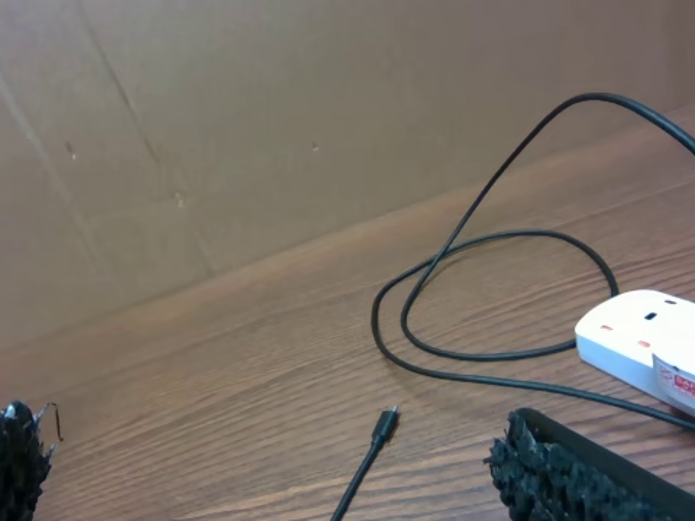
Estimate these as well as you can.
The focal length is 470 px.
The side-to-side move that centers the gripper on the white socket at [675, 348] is 20 centimetres to the right.
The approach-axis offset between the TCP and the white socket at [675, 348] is 13 centimetres.
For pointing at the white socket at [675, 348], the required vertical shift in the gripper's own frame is down.
